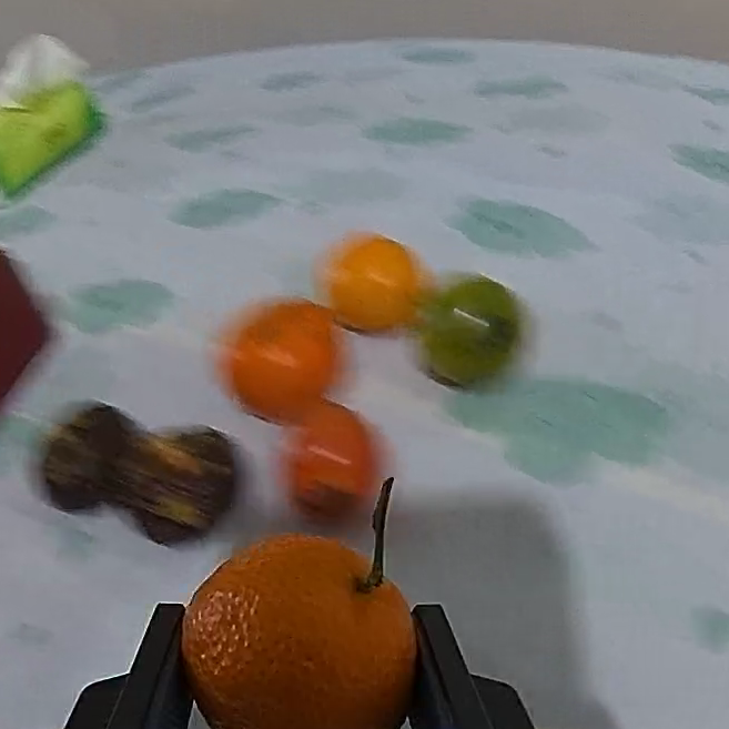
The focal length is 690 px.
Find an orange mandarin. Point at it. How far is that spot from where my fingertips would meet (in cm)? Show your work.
Where the fingertips would meet: at (305, 638), depth ≈ 12.9 cm
Orange mandarin: at (301, 668), depth ≈ 9.5 cm
Ahead = object depth - fingertip depth = 9.5 - 12.9 = -3.4 cm
Right of the fingertips ≈ -0.1 cm
Down from the fingertips ≈ -0.5 cm
Straight-line distance = sqrt(ahead^2 + right^2 + down^2) = sqrt((-3.4)^2 + (-0.1)^2 + (-0.5)^2) = 3.4 cm
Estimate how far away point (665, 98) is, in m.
0.364
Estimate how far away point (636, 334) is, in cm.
21.8
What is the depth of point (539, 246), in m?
0.268
